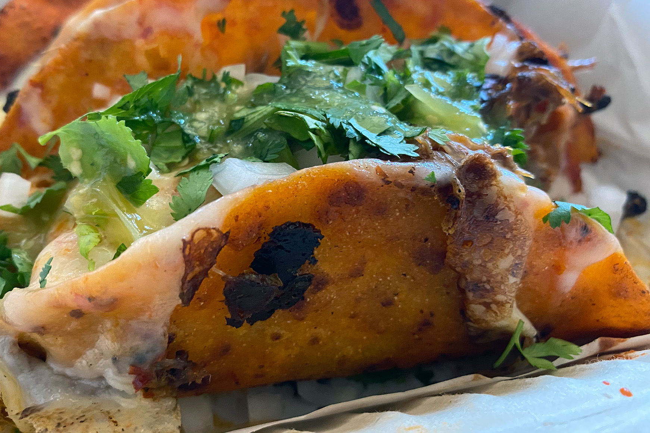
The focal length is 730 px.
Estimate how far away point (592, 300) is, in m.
0.139
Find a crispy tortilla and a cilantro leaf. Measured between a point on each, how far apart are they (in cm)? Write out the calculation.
Crispy tortilla: at (259, 40), depth ~ 16.0 cm
Cilantro leaf: at (100, 149), depth ~ 12.4 cm
Difference across the image ~ 3.6 cm
Depth difference = 16.0 - 12.4 = 3.6 cm
Straight-line distance = sqrt(difference across the image**2 + depth difference**2) = sqrt(3.6**2 + 3.6**2) = 5.1 cm
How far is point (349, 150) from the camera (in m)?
0.127
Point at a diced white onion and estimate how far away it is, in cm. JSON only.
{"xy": [245, 174], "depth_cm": 12.4}
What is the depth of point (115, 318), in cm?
12.1
